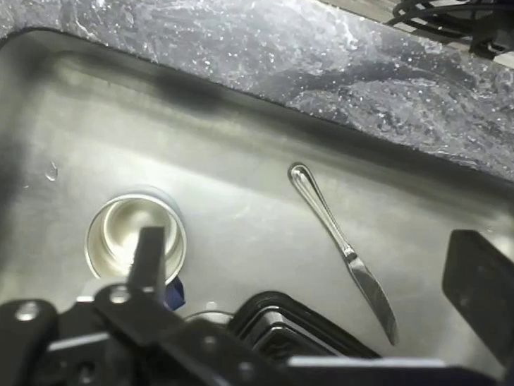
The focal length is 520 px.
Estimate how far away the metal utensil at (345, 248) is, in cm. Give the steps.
True span ≈ 21.9 cm
Opposite edges: (293, 164), (397, 332)
Span in the image = sqrt((397 - 293)^2 + (332 - 164)^2) = 198 px
Depth = focal length * true span / span in the image = 520 * 21.9 / 198 = 57.5 cm
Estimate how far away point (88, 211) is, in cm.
54.0
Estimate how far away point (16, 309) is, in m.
0.106
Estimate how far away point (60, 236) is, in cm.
54.0
